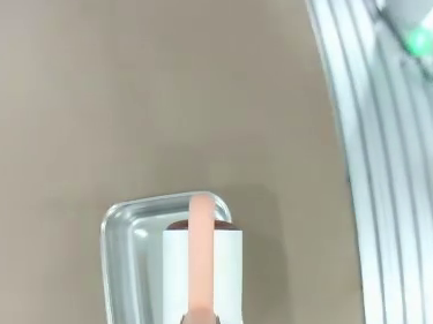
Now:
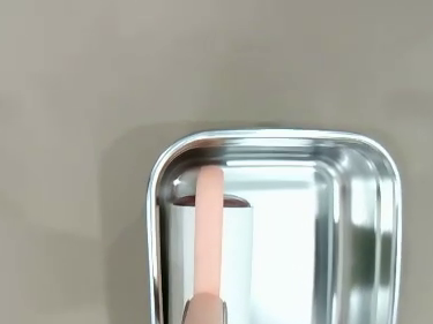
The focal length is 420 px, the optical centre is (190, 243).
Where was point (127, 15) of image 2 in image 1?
[105, 143]
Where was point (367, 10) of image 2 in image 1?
[242, 107]
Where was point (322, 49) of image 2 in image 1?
[212, 140]
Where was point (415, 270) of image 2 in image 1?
[295, 270]
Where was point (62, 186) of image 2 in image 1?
[80, 236]
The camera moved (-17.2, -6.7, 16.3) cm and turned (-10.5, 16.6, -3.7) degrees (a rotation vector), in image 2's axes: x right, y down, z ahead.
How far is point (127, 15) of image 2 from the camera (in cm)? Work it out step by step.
In image 1: (105, 143)
Lens distortion: too large to triangulate
Depth by eye ~ 22.1 cm
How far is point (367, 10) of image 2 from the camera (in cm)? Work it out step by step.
In image 1: (242, 107)
Lens distortion: too large to triangulate
Depth by eye ~ 23.4 cm
